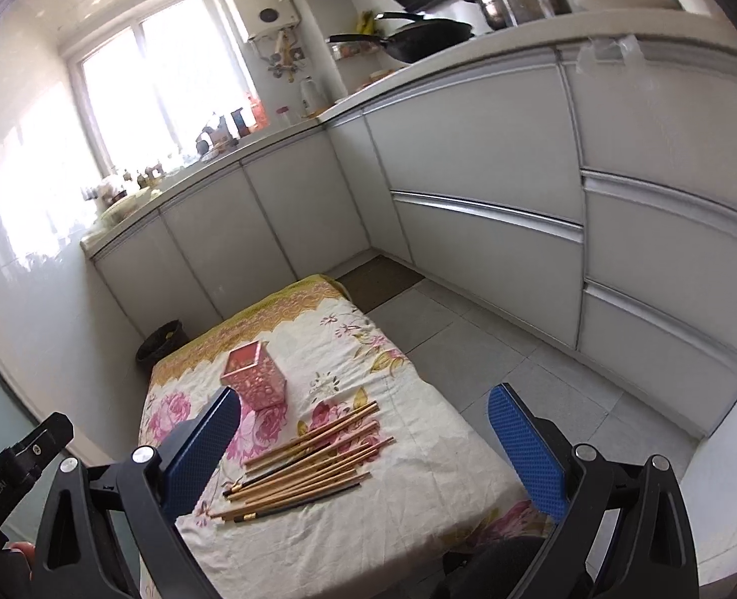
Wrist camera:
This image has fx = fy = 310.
Input: I want to know how far the floral cloth located at (371, 533) is from the camera. Reply in plain English.
Output: The floral cloth located at (371, 533) appears at a camera distance of 27.4 cm.
Input: Does the gap between the lens and the upright pink perforated square holder located at (254, 375) exceed 100 cm? (Y/N)
Output: N
Input: If I'm looking through this camera, how far away is the point at (169, 364)? Reply in plain English.
Output: The depth of the point at (169, 364) is 75.2 cm.
